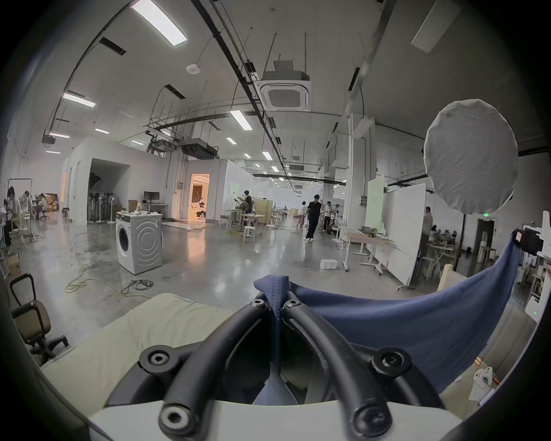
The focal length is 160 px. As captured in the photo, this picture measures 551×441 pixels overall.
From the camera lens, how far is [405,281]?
2117 mm

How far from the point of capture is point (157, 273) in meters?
1.944

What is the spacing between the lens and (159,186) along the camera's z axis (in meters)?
6.403

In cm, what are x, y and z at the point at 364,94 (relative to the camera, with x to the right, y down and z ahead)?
(292.5, -417.9, 382.0)

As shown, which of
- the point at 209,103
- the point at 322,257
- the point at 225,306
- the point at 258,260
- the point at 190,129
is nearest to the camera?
the point at 225,306

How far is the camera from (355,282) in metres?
2.467

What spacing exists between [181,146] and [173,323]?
23.461ft

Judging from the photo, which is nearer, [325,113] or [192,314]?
[192,314]

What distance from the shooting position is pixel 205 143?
6038mm

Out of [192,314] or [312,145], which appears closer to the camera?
[192,314]

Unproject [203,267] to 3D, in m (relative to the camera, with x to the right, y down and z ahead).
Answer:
(-1.245, 0.790, 2.565)

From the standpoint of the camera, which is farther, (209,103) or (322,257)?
(209,103)

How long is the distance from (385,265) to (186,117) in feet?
30.181

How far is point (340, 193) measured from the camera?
735.5 cm

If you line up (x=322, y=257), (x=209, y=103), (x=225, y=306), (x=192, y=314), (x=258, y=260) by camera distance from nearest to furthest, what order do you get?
(x=192, y=314)
(x=225, y=306)
(x=258, y=260)
(x=322, y=257)
(x=209, y=103)

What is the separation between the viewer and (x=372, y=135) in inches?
205.78

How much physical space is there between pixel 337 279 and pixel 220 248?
271.6 cm

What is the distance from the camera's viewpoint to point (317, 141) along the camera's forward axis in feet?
25.853

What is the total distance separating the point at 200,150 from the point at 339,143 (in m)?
6.198

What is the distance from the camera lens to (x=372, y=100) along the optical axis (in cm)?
393.4

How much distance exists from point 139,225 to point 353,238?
3.613 meters

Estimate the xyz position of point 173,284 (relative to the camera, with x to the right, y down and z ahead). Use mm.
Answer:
(-1340, 838, 1776)

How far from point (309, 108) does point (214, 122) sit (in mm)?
5587
